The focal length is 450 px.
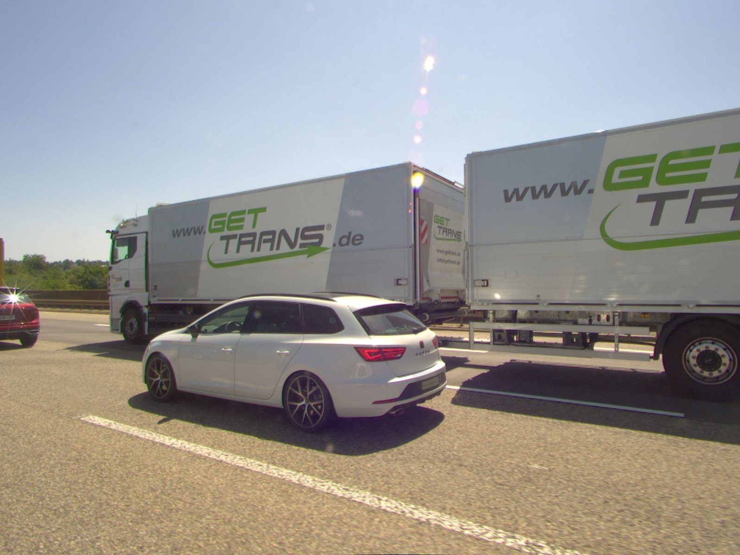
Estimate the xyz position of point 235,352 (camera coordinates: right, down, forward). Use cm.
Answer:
(-157, 85, 540)

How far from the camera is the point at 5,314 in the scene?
1219 centimetres

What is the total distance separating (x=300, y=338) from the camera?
5013 mm

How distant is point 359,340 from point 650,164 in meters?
4.74

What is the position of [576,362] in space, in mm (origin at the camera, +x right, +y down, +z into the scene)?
(4146, 1643, 8837)

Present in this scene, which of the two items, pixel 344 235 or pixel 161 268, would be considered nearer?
pixel 344 235

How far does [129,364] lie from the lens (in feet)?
31.0

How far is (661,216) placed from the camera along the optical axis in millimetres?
5926

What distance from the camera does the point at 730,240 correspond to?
548 centimetres

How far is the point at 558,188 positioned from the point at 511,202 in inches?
28.4

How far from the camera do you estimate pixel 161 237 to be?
12.4 m

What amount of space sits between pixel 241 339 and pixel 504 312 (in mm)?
4324

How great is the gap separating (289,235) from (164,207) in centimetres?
451

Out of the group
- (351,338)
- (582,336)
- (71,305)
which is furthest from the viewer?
(71,305)

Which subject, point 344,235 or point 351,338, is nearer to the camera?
point 351,338

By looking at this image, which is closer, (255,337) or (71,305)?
(255,337)

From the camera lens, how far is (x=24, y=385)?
7468mm

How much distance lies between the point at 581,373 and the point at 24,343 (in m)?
14.6

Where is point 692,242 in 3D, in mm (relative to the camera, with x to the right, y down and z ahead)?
(4226, -449, 5715)

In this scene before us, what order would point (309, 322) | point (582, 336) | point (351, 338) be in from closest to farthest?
point (351, 338) < point (309, 322) < point (582, 336)

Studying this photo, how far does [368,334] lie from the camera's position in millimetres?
4643

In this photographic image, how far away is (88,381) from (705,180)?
380 inches

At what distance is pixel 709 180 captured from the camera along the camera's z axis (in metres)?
5.64
